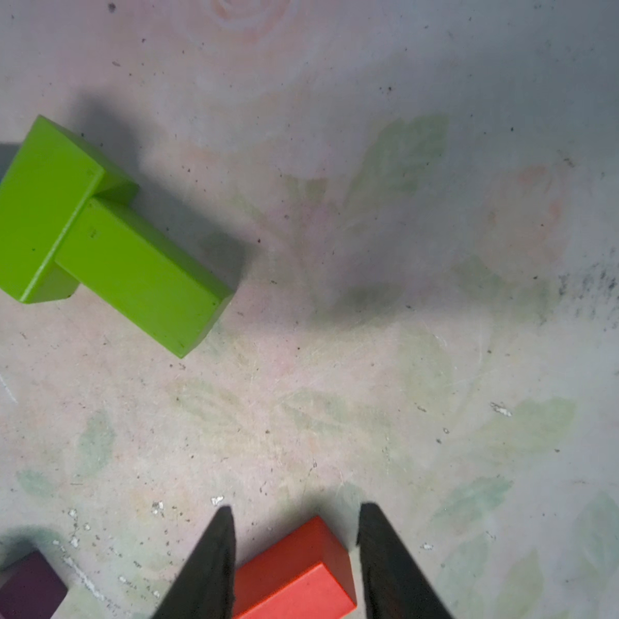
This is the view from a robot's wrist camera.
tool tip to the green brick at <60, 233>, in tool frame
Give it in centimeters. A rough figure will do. left 9 cm, up 5 cm, forward 7 cm
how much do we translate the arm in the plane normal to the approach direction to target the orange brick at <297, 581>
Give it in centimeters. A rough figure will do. right 0 cm, down 8 cm
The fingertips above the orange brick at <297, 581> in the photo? yes
